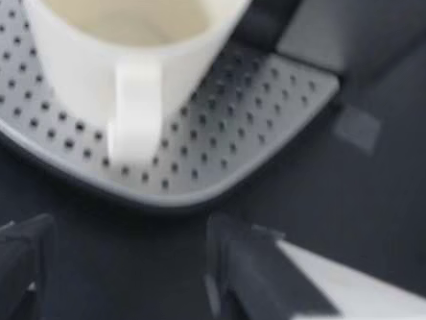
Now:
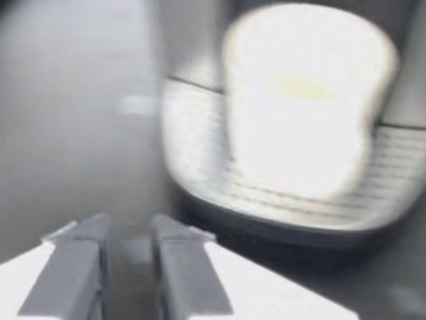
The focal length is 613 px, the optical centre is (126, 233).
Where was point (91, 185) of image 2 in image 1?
out of view
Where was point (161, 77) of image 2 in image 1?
out of view
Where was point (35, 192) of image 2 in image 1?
out of view
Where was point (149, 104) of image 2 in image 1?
out of view
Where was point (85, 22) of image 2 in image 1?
out of view
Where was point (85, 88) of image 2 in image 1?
out of view
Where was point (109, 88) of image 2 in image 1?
out of view
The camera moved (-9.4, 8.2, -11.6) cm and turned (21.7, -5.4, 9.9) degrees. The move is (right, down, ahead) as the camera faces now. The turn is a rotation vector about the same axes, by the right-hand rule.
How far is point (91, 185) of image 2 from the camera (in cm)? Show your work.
In image 1: out of view, so can't triangulate
Depth ≈ 44.1 cm
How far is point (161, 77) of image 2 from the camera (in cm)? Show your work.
In image 1: out of view, so can't triangulate
Depth ≈ 49.6 cm
